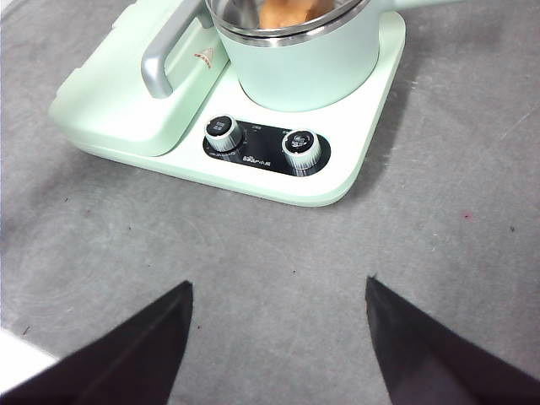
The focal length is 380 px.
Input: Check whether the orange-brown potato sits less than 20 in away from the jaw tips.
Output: Yes.
